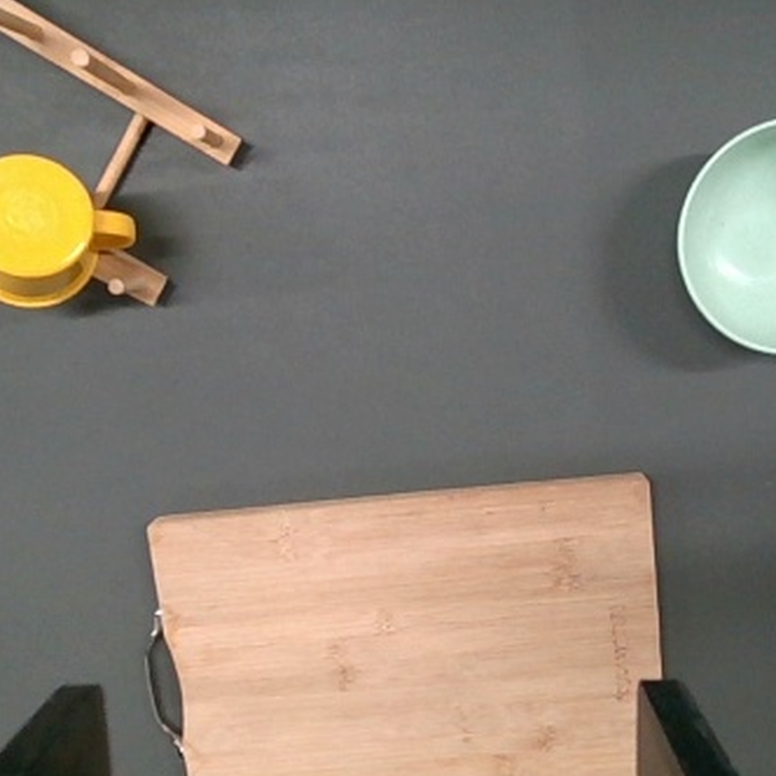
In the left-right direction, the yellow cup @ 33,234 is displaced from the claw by 20.1 cm to the left.
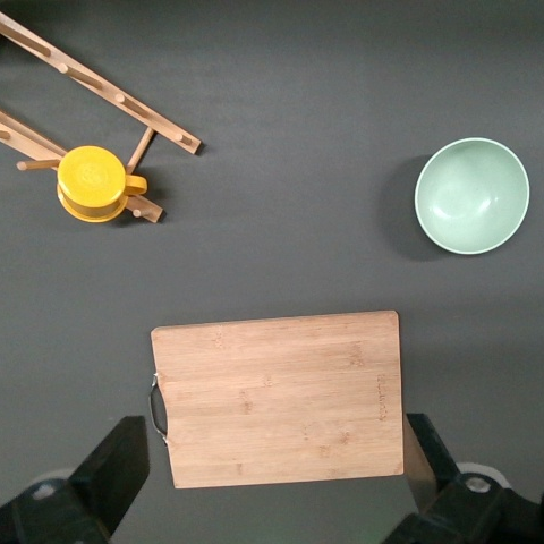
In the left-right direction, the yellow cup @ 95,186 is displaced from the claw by 21.2 cm to the left.
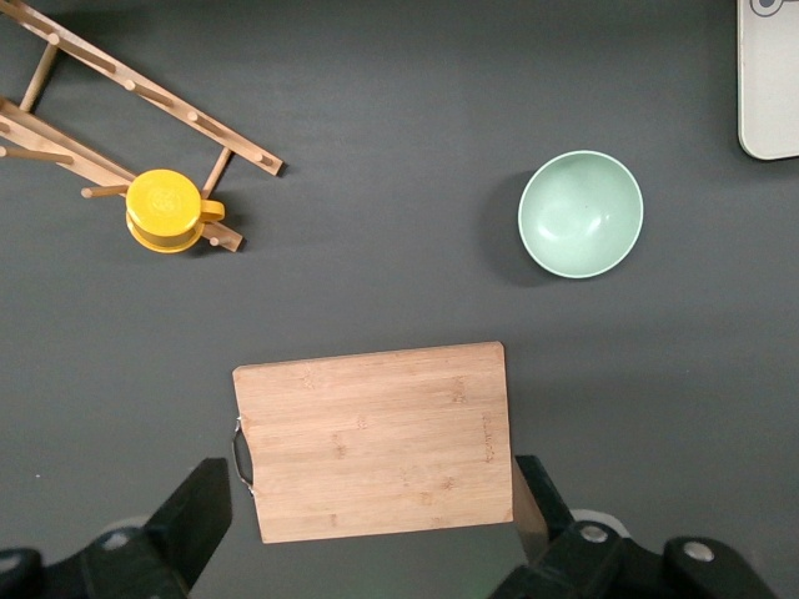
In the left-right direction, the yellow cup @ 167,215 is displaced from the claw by 21.7 cm to the left.
